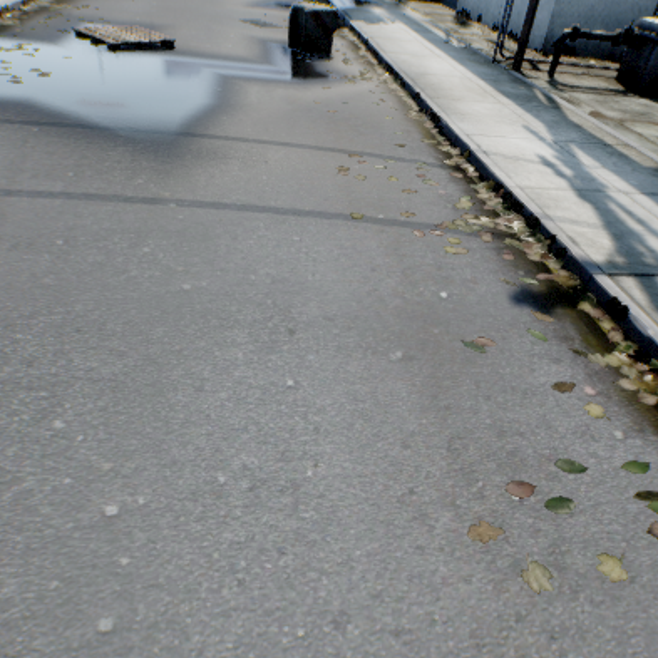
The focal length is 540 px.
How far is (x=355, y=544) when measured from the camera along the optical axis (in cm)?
253

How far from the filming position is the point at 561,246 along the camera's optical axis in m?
4.91

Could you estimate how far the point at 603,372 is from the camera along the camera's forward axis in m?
3.71

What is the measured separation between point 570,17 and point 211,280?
45.4 ft

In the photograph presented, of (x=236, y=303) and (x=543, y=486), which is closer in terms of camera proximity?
(x=543, y=486)

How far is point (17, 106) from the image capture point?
278 inches

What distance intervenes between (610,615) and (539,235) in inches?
148

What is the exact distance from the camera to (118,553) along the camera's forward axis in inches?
95.9

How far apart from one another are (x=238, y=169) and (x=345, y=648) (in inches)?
200

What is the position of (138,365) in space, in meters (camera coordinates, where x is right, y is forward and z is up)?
(-1.17, 3.41, -0.23)

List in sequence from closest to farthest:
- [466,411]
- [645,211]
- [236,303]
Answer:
[466,411] → [236,303] → [645,211]

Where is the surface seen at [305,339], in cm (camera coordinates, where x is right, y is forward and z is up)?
(-15, 375, -7)

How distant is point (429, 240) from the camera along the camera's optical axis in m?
5.12

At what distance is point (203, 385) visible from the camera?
331 centimetres

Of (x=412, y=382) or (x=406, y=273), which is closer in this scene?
(x=412, y=382)

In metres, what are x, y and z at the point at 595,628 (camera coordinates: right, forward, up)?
(1.17, 2.28, -1.32)

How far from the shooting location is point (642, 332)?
12.7 ft

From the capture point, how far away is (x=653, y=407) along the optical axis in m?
3.45

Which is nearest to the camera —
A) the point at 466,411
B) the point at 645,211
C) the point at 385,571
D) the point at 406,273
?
the point at 385,571

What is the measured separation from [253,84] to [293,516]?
8303 millimetres

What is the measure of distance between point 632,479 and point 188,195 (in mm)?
4552

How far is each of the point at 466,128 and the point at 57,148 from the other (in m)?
5.28

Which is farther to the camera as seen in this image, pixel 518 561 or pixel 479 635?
pixel 518 561
